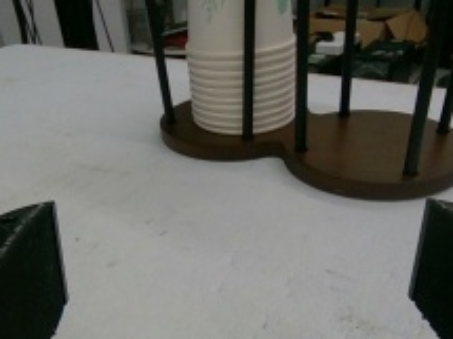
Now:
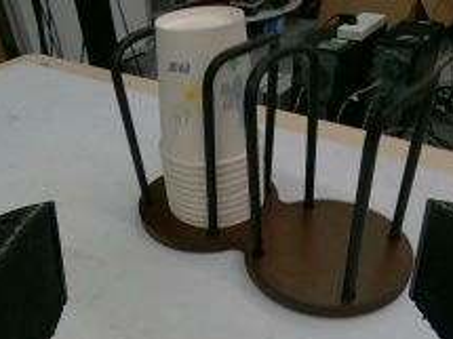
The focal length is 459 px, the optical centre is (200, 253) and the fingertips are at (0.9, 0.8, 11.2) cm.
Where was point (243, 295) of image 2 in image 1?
[290, 189]
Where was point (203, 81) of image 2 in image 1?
out of view
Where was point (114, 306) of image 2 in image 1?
[146, 205]
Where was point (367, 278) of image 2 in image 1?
[425, 162]
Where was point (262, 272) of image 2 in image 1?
[309, 163]
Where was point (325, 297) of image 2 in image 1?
[384, 177]
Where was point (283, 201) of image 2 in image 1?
[316, 113]
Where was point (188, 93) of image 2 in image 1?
out of view
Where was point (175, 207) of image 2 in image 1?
[203, 115]
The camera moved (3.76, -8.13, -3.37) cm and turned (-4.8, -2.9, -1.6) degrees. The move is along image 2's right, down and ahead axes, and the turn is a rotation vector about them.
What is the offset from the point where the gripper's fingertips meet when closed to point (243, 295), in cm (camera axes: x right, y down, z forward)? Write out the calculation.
Same point in image 1: (290, 189)
Lens distortion: small
Without the rotation = (290, 189) rotated by (4.8, 2.9, 1.6) degrees = (318, 151)
Shift in y = 151 - 295 = -144 px
Pixels from centre = 151 - 253 = -102 px
Depth = (focal length × move down - pixels from centre × move ahead) / shift = (459 × (-8.13) - (-102) × (-3.37)) / (-144) = (-3731.67 - 343.74) / (-144) = -4075.41 / (-144) = 28.3 cm
Right of the camera = (x - centre x) × depth / focal length = (243 - 200) × 28.3 / 459 = 2.7 cm
Down from the camera = (y - centre y) × depth / focal length = (295 - 253) × 28.3 / 459 = 2.6 cm
Offset = (right, down, depth) - fingertips = (2.7, 2.6, 28.3) - (0.9, 0.8, 11.2) = (1.8, 1.8, 17.1) cm
Would the fingertips close on that exact spot? no
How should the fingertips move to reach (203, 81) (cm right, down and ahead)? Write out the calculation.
Same point in image 1: out of view, so can't triangulate
Estimated depth ≈ 24.7 cm
Right of the camera = (x - centre x) × depth / focal length = (203 - 200) × 24.7 / 459 = 0.2 cm
Down from the camera = (y - centre y) × depth / focal length = (81 - 253) × 24.7 / 459 = -9.3 cm
Offset = (right, down, depth) - fingertips = (0.2, -9.3, 24.7) - (0.9, 0.8, 11.2) = (-0.7, -10.1, 13.5) cm
Would the fingertips close on that exact spot? no
